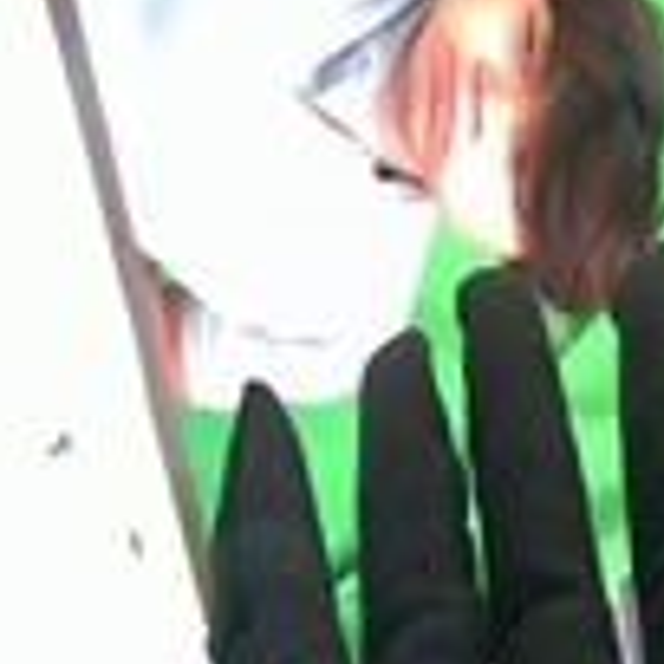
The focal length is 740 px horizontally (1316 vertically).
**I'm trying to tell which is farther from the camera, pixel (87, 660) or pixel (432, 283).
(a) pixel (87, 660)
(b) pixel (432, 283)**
(b) pixel (432, 283)

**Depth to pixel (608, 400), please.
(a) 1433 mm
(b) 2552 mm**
(a) 1433 mm

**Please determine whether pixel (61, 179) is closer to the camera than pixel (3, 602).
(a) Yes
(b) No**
(b) No

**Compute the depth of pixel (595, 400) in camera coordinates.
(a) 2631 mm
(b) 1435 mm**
(b) 1435 mm

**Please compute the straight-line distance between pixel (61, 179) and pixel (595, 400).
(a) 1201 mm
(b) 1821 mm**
(a) 1201 mm

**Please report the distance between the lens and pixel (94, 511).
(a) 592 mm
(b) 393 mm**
(b) 393 mm

